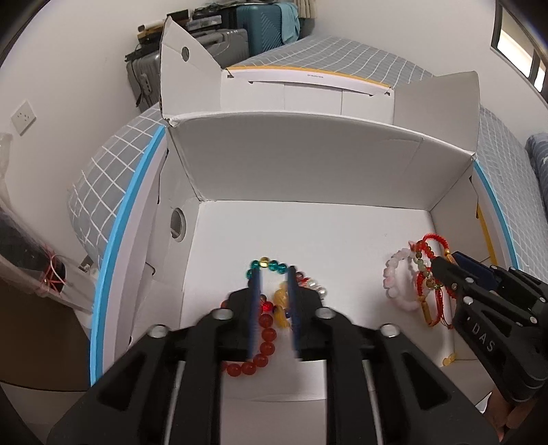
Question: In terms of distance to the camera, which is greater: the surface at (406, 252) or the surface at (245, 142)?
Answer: The farther one is the surface at (406, 252).

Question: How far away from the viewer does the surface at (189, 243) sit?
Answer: The depth is 221 millimeters.

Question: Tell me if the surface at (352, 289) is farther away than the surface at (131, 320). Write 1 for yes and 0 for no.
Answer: 1

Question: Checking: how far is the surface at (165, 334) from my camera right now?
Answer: About 61 millimeters.

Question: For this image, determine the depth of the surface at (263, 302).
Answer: It's 190 millimeters away.

